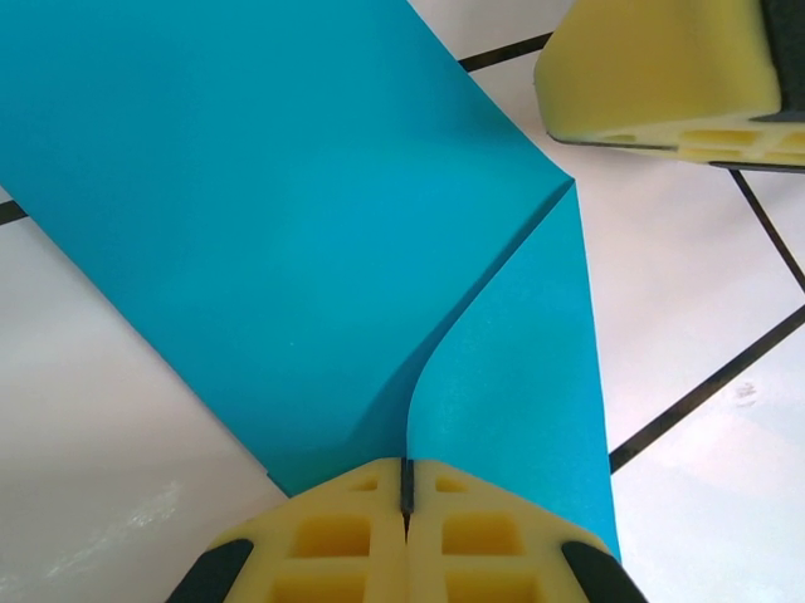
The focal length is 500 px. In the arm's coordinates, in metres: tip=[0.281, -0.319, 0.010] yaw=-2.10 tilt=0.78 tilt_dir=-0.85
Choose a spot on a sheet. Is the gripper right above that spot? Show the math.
Sheet: pixel (291, 215)
Where the gripper would land: (401, 483)
Gap right in the picture ≈ -0.024 m
Gap up in the picture ≈ 0.053 m
Picture right, in the arm's axes = (cos(yaw), sin(yaw)) = (cos(-2.10), sin(-2.10)) = (-0.505, -0.863)
Picture up, in the arm's axes = (-sin(yaw), cos(yaw)) = (0.863, -0.505)
Move = gap right × picture right + gap up × picture up = -0.024 × (-0.505, -0.863) + 0.053 × (0.863, -0.505) = (0.058, -0.006) m
New position = tip + move = (0.281, -0.319) + (0.058, -0.006) = (0.339, -0.325) m
Distance to move = √(0.058² + (-0.006)²) = 0.058 m
Lined up (within 0.02 m)? 0.058 ≥ 0.02, so no
